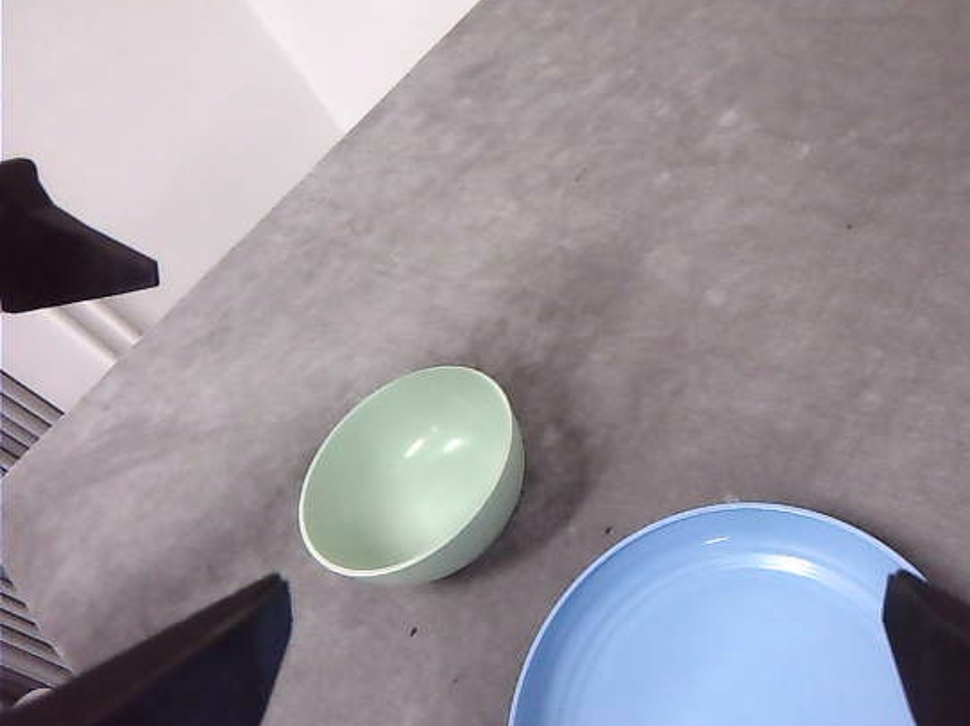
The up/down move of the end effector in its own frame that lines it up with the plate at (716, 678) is 6.8 inches down.
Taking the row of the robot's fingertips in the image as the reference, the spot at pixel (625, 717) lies below it.
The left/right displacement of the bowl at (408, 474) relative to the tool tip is 4.6 inches left.
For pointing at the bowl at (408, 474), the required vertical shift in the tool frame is down.
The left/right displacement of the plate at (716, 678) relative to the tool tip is 2.3 inches right.
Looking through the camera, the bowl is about 20.6 inches away.
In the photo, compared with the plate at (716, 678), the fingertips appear higher.
